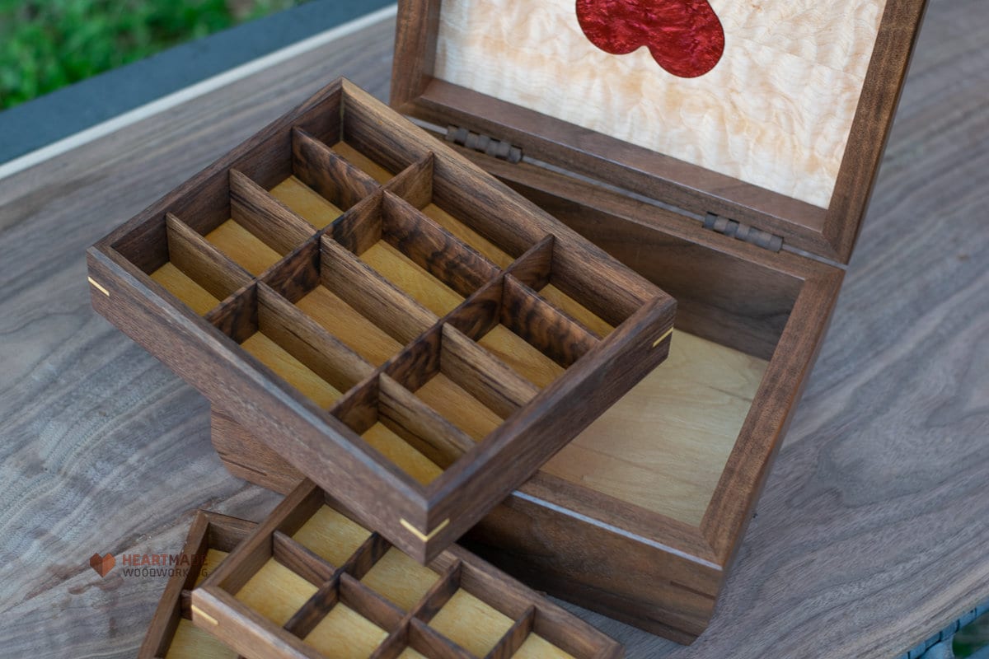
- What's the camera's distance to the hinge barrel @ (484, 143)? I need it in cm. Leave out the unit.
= 111.6
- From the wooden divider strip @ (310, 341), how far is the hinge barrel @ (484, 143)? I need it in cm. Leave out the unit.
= 19.8
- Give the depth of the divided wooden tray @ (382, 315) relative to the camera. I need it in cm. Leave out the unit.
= 101.2
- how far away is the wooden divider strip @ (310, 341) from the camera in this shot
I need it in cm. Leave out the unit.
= 97.7
